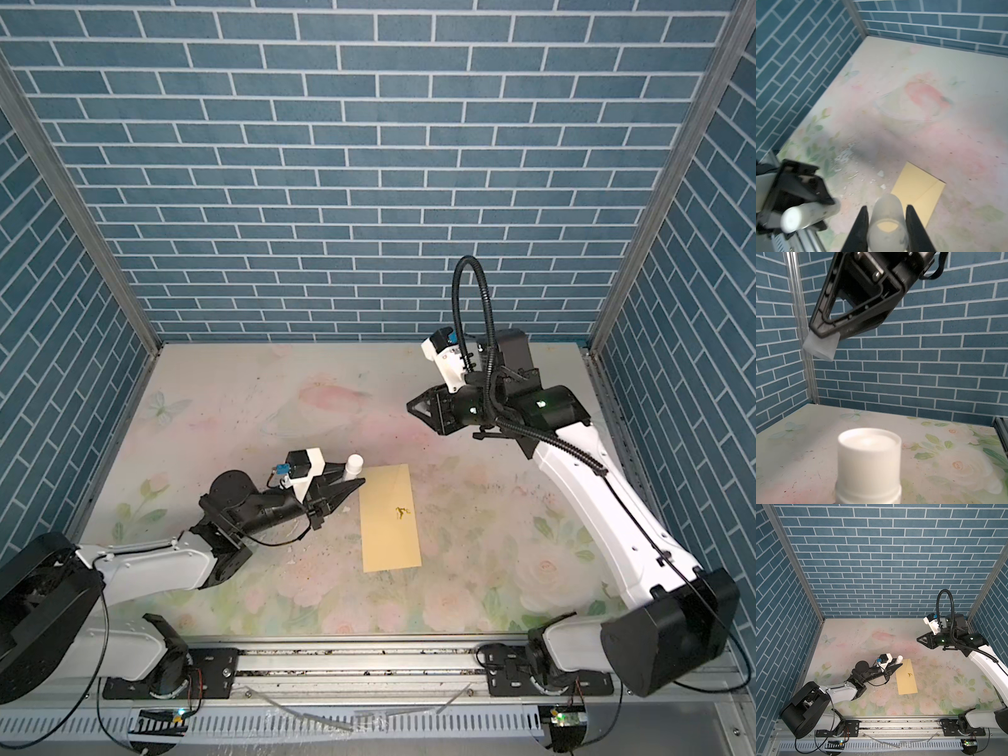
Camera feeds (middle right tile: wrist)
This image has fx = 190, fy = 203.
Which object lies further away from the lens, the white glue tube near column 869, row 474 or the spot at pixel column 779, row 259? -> the spot at pixel column 779, row 259
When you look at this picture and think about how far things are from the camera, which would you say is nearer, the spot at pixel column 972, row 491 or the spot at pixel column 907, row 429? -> the spot at pixel column 972, row 491
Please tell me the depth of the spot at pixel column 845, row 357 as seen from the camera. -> 0.752 metres
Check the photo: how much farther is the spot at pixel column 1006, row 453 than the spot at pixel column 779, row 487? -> 0.133 metres
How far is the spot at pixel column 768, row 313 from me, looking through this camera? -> 0.625 metres
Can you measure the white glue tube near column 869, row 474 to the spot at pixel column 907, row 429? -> 0.541 metres
